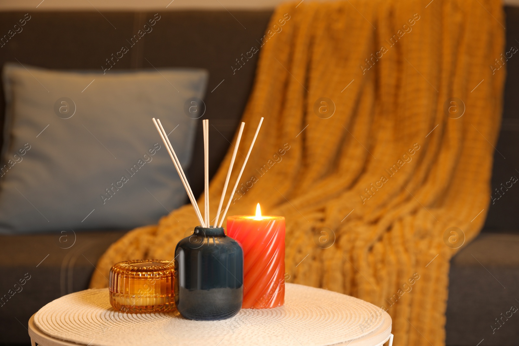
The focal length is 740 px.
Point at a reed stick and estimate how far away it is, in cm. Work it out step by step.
Position in the image: (241, 172)
Edges: (219, 226), (262, 116)
Size in the image = √((262 − 219)² + (226 − 116)²) = 118 px
True size ≈ 14.0 cm
Distance from the camera = focal length × true size / size in the image = 740 × 14.0 / 118 = 87.8 cm
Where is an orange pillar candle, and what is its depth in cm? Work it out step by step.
Position in the image: (261, 258)
Edges: (258, 203), (267, 307)
Size in the image = √((267 − 258)² + (307 − 203)²) = 104 px
True size ≈ 12.7 cm
Distance from the camera = focal length × true size / size in the image = 740 × 12.7 / 104 = 90.4 cm
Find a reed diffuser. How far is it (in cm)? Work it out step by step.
Position in the image: (209, 247)
Edges: (207, 119), (210, 318)
Size in the image = √((210 − 207)² + (318 − 119)²) = 199 px
True size ≈ 22.5 cm
Distance from the camera = focal length × true size / size in the image = 740 × 22.5 / 199 = 83.7 cm
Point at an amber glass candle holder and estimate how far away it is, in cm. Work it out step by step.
Position in the image: (142, 286)
Edges: (108, 286), (174, 286)
Size in the image = 174 − 108 = 66 px
True size ≈ 7.8 cm
Distance from the camera = focal length × true size / size in the image = 740 × 7.8 / 66 = 87.5 cm
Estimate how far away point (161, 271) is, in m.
0.878
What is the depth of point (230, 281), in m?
0.833
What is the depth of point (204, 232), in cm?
84.5
